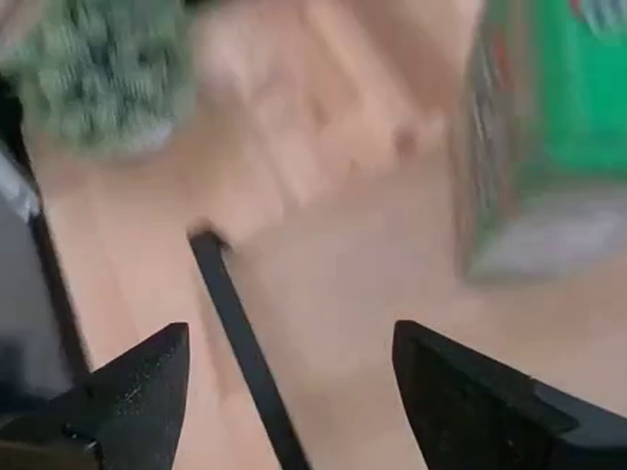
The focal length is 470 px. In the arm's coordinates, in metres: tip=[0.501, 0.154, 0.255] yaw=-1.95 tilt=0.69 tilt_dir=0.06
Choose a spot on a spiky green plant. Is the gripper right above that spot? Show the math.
Spiky green plant: at (97, 65)
Where the gripper would land: (358, 359)
Error right in the image ≈ -0.174 m
Error up in the image ≈ 0.210 m
Image right, in the arm's axes = (cos(yaw), sin(yaw)) = (cos(-1.95), sin(-1.95)) = (-0.370, -0.929)
Image up, in the arm's axes = (-sin(yaw), cos(yaw)) = (0.929, -0.370)
Move = error right × image right + error up × image up = -0.174 × (-0.370, -0.929) + 0.210 × (0.929, -0.370) = (0.259, 0.084) m
New position = tip + move = (0.501, 0.154) + (0.259, 0.084) = (0.760, 0.238) m
Distance to move = √(0.259² + 0.084²) = 0.272 m
Lined up (within 0.02 m)? 0.272 ≥ 0.02, so no
